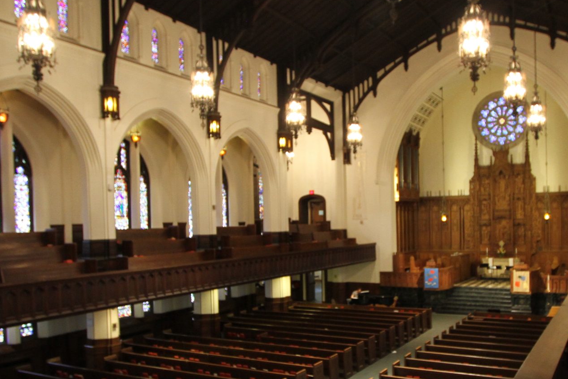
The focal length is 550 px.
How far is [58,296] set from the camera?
10660 millimetres

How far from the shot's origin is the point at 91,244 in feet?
44.4

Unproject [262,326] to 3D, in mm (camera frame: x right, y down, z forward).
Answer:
(-539, 3788, 14995)

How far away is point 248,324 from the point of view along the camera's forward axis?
15.4 m

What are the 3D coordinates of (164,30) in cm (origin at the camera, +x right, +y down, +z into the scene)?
(-318, -432, 1589)

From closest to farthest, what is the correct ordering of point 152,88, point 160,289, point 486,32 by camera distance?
point 486,32
point 160,289
point 152,88

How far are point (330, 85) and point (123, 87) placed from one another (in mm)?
9658

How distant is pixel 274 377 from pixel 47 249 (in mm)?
5081

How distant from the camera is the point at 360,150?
22.0m

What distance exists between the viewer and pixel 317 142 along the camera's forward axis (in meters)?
23.2

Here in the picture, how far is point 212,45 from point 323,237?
311 inches

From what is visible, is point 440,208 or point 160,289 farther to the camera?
point 440,208

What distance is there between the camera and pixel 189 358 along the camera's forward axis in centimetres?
1152

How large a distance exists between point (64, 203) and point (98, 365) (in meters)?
5.46

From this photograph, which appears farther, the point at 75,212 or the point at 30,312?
the point at 75,212

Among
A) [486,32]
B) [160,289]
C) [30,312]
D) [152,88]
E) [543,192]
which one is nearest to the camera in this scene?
[486,32]

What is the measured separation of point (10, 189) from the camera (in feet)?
50.2

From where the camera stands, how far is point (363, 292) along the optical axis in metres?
20.8

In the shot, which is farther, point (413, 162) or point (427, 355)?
point (413, 162)

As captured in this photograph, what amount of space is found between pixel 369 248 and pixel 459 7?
9523 millimetres

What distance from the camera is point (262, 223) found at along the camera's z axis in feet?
70.1

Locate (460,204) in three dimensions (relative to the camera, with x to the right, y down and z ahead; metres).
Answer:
(7.67, 0.67, 22.85)

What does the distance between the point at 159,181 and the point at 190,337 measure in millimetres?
7076
